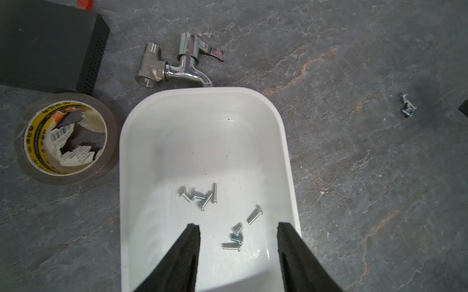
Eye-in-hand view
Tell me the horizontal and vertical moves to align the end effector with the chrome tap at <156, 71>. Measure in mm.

101 left, then 69 up

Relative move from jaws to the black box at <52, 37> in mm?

215 left, then 104 up, then 160 forward

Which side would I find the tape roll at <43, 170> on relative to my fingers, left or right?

left

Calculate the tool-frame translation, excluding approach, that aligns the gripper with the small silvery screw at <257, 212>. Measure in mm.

29 right, then 89 down

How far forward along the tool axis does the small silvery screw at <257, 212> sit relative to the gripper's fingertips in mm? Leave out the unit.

93

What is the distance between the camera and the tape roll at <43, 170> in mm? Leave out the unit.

173

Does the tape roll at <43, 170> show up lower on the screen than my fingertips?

no

